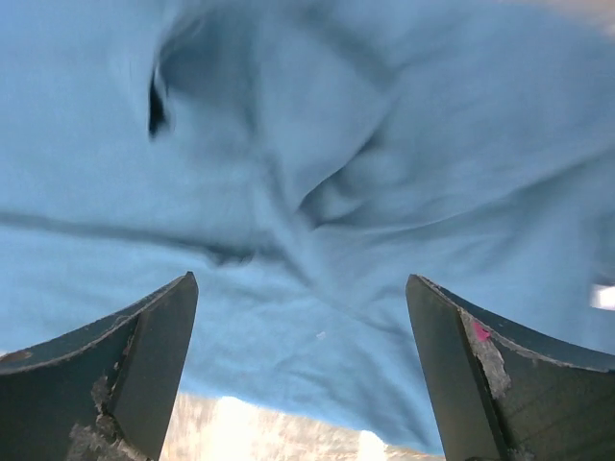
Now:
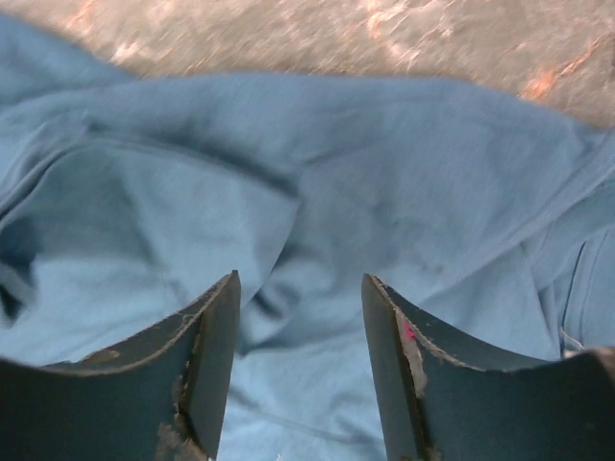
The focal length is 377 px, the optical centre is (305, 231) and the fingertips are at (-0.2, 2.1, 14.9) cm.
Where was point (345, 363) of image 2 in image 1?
[402, 255]
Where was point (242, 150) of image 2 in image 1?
[360, 33]
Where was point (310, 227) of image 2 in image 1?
[401, 119]
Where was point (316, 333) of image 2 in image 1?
[382, 221]
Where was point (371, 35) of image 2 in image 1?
out of view
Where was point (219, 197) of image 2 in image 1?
[325, 79]
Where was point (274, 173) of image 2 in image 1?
[382, 61]
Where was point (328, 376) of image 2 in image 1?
[381, 268]
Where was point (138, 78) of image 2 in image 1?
out of view
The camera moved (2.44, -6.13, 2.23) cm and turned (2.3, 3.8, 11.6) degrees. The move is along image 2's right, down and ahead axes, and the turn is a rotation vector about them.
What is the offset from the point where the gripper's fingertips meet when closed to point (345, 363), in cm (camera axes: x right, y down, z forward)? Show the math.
In image 1: (402, 255)
Lens distortion: small
With the camera's turn undone = (402, 255) rotated by (-2.3, -3.8, -11.6) degrees = (380, 252)
Parallax in y = 252 - 363 = -111 px
Pixels from centre = 252 - 231 = 21 px
Depth = (focal length · move down - pixels from centre · move ahead) / parallax = (377 · (-6.13) - 21 · 2.23) / (-111) = (-2311.01 - 46.83) / (-111) = -2357.84 / (-111) = 21.2 cm
Right of the camera = (x - centre x) · depth / focal length = (345 - 305) · 21.2 / 377 = 2.2 cm
Down from the camera = (y - centre y) · depth / focal length = (363 - 231) · 21.2 / 377 = 7.4 cm
Offset = (right, down, depth) - fingertips = (2.2, 7.4, 21.2) - (-0.2, 2.1, 14.9) = (2.4, 5.3, 6.3) cm
Between the fingers? no
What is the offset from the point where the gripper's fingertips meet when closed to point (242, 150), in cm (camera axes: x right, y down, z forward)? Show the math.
In image 1: (360, 33)
Lens distortion: small
With the camera's turn undone = (360, 33) rotated by (-2.3, -3.8, -11.6) degrees = (296, 48)
Parallax in y = 48 - 150 = -102 px
Pixels from centre = 48 - 231 = -183 px
Depth = (focal length · move down - pixels from centre · move ahead) / parallax = (377 · (-6.13) - (-183) · 2.23) / (-102) = (-2311.01 - (-408.09)) / (-102) = -1902.92 / (-102) = 18.7 cm
Right of the camera = (x - centre x) · depth / focal length = (242 - 305) · 18.7 / 377 = -3.1 cm
Down from the camera = (y - centre y) · depth / focal length = (150 - 231) · 18.7 / 377 = -4.0 cm
Offset = (right, down, depth) - fingertips = (-3.1, -4.0, 18.7) - (-0.2, 2.1, 14.9) = (-2.9, -6.1, 3.8) cm
Between the fingers? no
